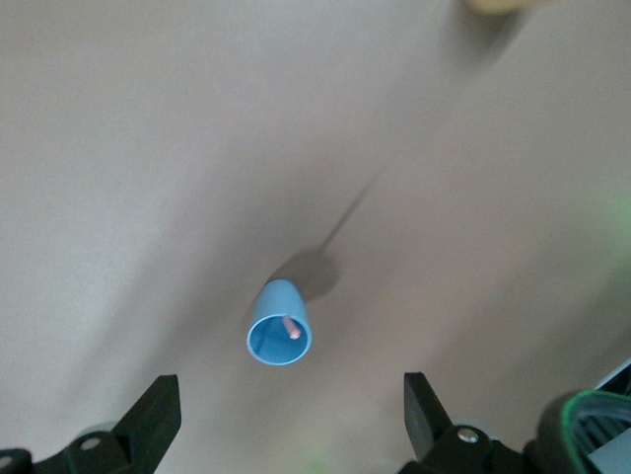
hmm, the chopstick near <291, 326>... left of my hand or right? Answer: left
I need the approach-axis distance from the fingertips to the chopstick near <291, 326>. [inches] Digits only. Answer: 12.8
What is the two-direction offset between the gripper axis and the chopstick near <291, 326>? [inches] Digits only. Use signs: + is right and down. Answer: (-0.8, 3.7)
